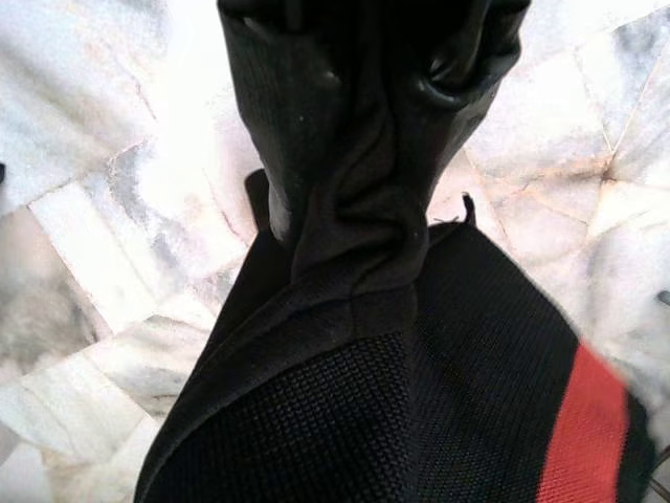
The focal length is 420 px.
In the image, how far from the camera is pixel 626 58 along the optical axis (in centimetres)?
73.2

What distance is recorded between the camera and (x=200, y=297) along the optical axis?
859 mm

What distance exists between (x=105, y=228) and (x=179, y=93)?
0.293 meters

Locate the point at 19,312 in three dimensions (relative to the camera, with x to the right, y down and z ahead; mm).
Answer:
(-648, 113, 851)

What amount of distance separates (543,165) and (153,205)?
0.739 metres

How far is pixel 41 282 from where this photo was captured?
82.3 centimetres

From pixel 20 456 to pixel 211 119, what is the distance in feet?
3.197

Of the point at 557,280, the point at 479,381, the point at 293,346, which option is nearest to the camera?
the point at 293,346

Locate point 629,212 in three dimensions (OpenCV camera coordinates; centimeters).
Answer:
(61.1, -9.4, 86.1)

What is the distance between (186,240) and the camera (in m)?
0.801

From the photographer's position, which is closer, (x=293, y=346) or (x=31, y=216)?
(x=293, y=346)

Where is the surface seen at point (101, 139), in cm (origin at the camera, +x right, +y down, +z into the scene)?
(-39.9, -20.1, 70.8)

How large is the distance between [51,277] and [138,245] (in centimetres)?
19.3

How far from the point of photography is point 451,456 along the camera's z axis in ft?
0.264

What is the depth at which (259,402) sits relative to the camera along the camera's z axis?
6.7cm

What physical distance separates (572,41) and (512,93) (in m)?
0.123

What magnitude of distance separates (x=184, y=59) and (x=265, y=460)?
0.736 metres

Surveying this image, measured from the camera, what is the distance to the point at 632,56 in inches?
28.79

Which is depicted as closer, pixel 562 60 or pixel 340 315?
pixel 340 315

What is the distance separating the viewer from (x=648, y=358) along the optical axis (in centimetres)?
103.9

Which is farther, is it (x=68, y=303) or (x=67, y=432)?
(x=67, y=432)

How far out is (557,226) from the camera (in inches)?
33.64

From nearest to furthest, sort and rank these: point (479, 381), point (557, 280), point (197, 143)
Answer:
point (479, 381) → point (197, 143) → point (557, 280)
